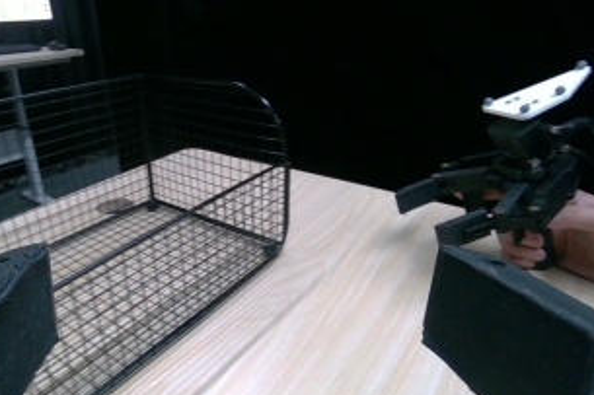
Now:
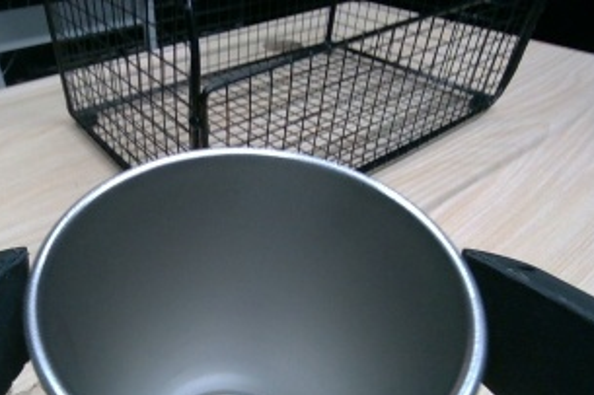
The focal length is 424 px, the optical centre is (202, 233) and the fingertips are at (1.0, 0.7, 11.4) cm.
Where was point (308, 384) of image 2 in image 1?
out of view
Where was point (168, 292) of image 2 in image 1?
out of view
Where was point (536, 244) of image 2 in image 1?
out of view
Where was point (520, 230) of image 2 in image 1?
[290, 387]
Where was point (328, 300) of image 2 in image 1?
out of view
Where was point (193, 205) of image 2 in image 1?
out of view
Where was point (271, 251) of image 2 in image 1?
out of view
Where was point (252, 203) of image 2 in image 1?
out of view
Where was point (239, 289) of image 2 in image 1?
out of view
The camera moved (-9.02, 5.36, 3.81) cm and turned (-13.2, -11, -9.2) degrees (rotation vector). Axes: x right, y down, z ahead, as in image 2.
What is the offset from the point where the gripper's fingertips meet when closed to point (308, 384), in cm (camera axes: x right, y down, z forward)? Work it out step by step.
Same point in image 1: out of view, so can't triangulate
Depth by eye ~ 12.9 cm
Right of the camera = (x - centre x) * depth / focal length = (308 - 202) * 12.9 / 424 = 3.2 cm
Down from the camera = (y - centre y) * depth / focal length = (384 - 233) * 12.9 / 424 = 4.6 cm
From the fingertips = (right, down, depth) - fingertips = (3.2, 4.6, 12.9) - (1.0, 0.7, 11.4) = (2.2, 3.9, 1.5) cm
Would the fingertips close on that exact spot? no
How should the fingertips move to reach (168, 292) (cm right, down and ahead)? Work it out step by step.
Same point in image 1: out of view, so can't triangulate
Depth by eye ~ 12.7 cm
Right of the camera = (x - centre x) * depth / focal length = (168 - 202) * 12.7 / 424 = -1.0 cm
Down from the camera = (y - centre y) * depth / focal length = (292 - 233) * 12.7 / 424 = 1.8 cm
From the fingertips = (right, down, depth) - fingertips = (-1.0, 1.8, 12.7) - (1.0, 0.7, 11.4) = (-2.0, 1.1, 1.3) cm
Would the fingertips close on that exact spot? maybe
